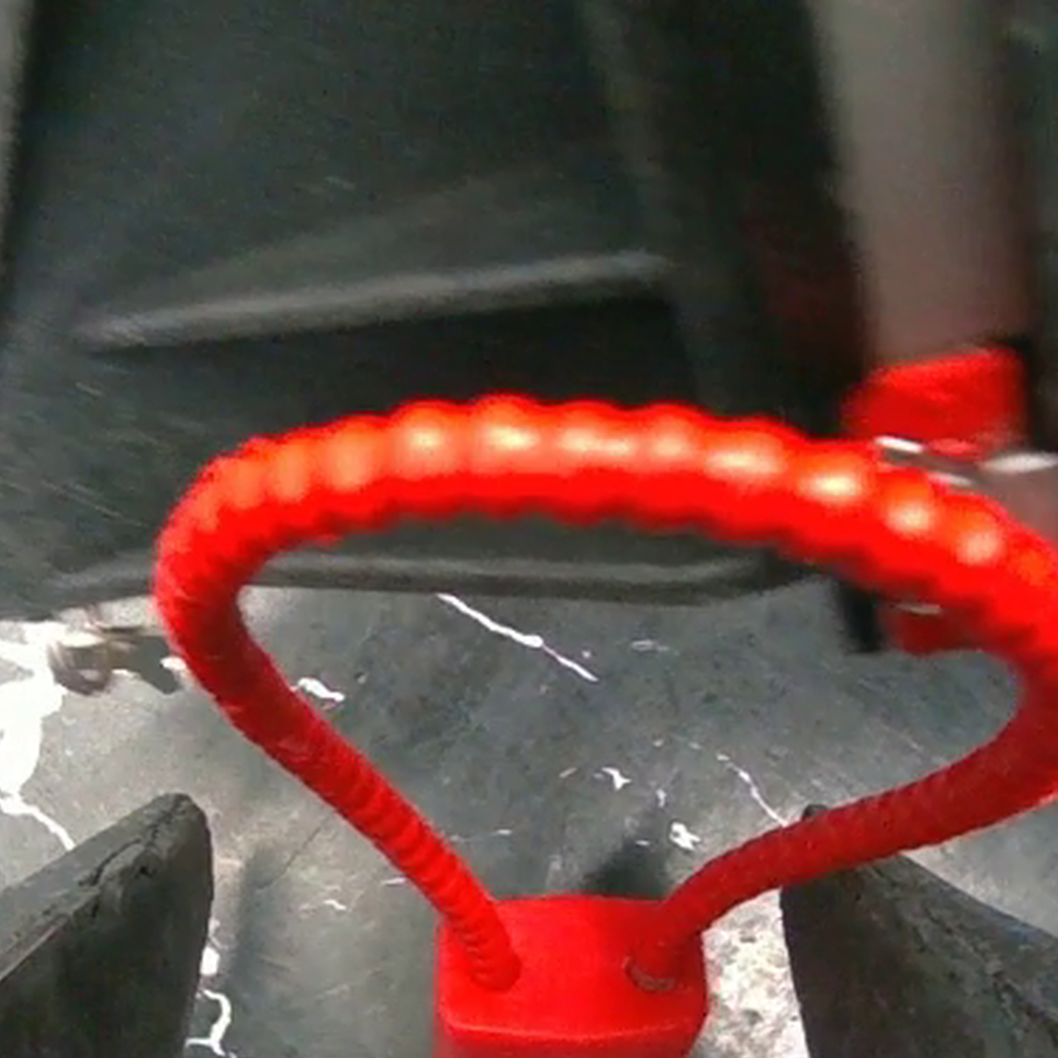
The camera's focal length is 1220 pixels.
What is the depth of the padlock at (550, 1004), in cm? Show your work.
Real size ≈ 3.5 cm
Endpoints: (437, 1004), (707, 1004)
Apparent size = 707 − 437 = 270 px
Depth = focal length × real size / apparent size = 1220 × 3.5 / 270 = 15.8 cm
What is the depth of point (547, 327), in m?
0.082
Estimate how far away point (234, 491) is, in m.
0.068
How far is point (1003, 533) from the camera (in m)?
0.060
